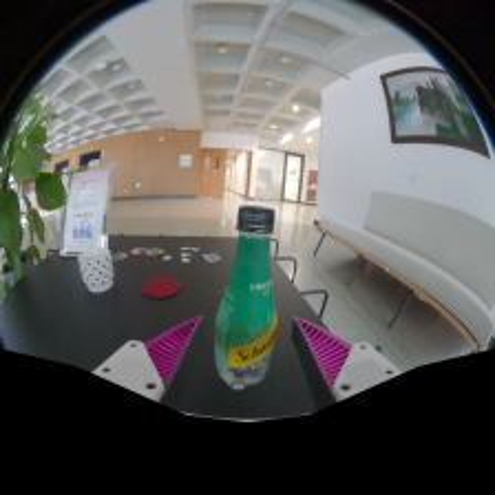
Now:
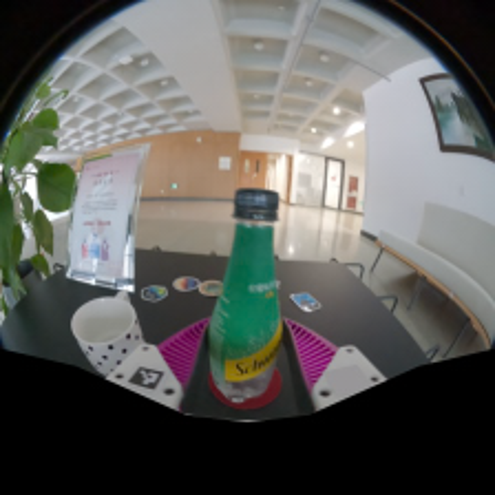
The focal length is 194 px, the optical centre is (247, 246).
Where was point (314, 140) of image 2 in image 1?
[274, 136]
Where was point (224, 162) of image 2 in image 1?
[185, 160]
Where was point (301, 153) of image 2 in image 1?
[261, 149]
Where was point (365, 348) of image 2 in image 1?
hidden
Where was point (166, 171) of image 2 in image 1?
[130, 170]
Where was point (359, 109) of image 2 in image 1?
[318, 106]
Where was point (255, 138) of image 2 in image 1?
[215, 135]
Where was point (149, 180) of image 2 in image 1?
[113, 180]
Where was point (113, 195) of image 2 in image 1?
[95, 196]
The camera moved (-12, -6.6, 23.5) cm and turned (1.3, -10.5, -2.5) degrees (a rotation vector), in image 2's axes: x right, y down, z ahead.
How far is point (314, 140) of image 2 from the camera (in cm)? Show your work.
In image 1: (274, 136)
Lens distortion: too large to triangulate
Depth ≈ 575.9 cm
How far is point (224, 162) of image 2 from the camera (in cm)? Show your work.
In image 1: (185, 160)
Lens distortion: too large to triangulate
Depth ≈ 625.7 cm
